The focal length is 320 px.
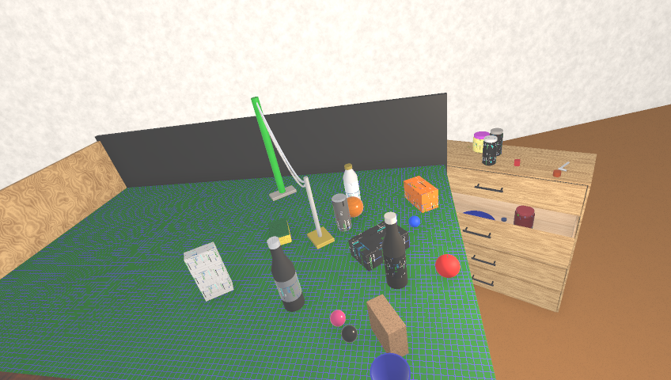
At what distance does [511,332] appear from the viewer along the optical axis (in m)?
1.707

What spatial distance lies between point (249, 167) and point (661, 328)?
2.193 meters

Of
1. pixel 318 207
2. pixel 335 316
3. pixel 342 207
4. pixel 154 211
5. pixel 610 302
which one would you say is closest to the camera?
pixel 335 316

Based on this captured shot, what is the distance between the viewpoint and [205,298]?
0.981m

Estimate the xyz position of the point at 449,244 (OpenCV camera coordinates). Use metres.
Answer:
(0.360, 0.170, 1.017)

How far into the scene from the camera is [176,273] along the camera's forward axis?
3.696 ft

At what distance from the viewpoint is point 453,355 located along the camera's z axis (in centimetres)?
71.5

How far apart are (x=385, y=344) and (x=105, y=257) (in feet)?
3.855

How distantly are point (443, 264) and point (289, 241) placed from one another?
540mm

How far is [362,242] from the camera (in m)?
0.998

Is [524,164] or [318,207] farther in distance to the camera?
[524,164]

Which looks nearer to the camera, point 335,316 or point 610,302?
point 335,316

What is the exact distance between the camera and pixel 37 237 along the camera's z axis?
1421 millimetres

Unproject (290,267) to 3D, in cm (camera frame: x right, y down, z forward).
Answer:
(-11.6, 20.2, 83.9)

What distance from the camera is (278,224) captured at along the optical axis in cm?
120.6

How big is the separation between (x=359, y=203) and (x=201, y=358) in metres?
0.686

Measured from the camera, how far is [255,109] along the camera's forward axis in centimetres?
127.2

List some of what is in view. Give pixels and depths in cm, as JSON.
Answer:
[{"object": "can", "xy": [342, 212], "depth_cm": 112.0}, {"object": "box", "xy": [421, 194], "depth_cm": 114.7}, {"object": "bottle", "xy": [394, 253], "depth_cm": 83.6}]
